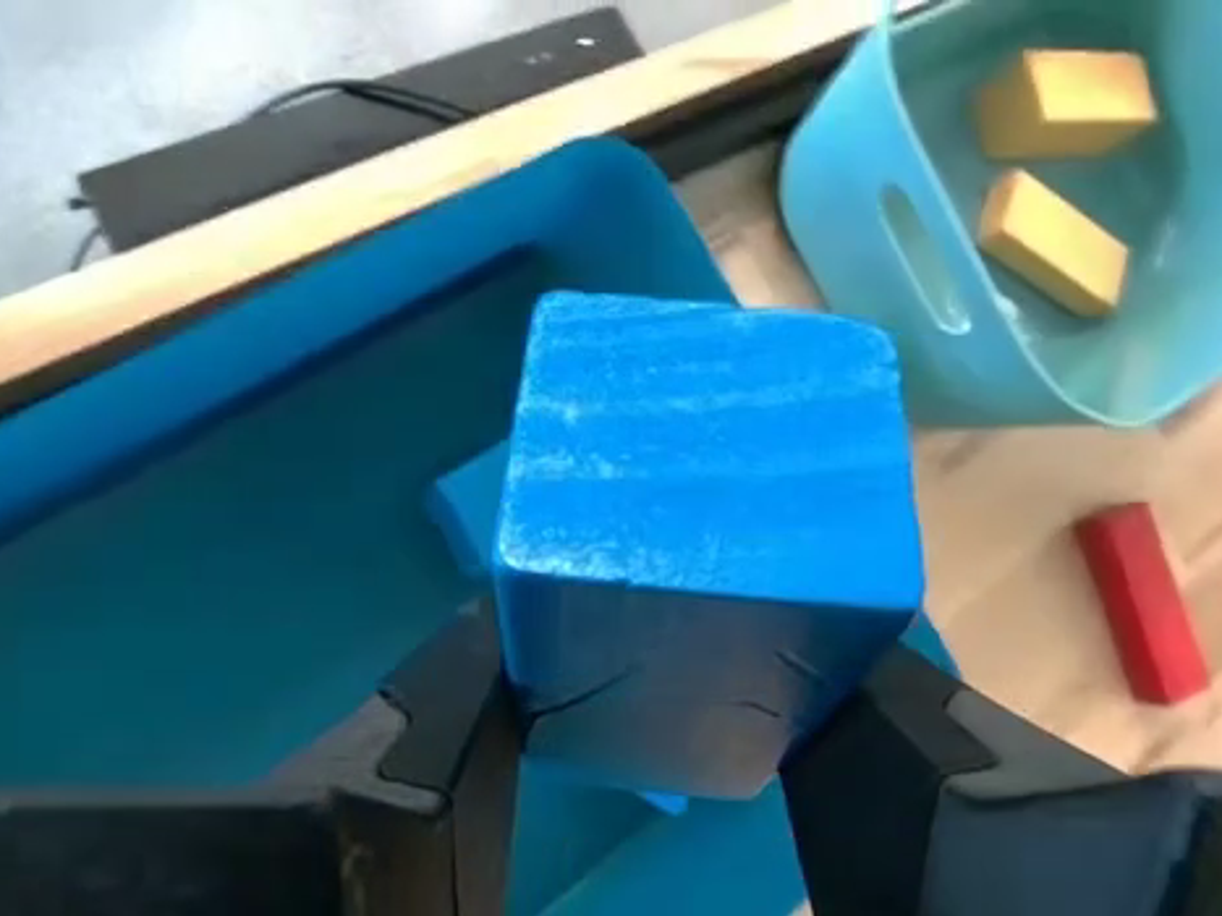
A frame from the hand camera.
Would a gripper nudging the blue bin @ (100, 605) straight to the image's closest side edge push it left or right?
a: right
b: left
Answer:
b
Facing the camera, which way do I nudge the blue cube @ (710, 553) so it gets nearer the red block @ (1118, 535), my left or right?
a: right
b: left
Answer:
b
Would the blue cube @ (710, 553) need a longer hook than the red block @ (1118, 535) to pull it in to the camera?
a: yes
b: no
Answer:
b
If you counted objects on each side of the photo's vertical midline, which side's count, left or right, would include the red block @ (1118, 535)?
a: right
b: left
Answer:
a
